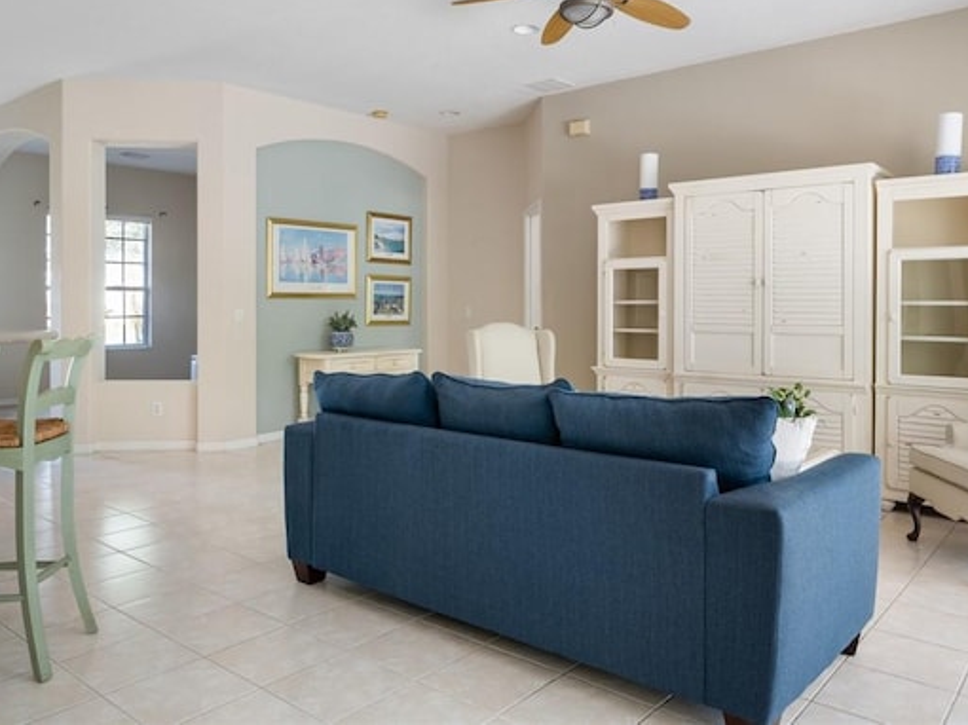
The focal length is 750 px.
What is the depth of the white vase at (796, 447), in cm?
231.2
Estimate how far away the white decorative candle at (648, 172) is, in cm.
528.1
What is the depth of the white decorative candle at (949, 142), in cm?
411.3
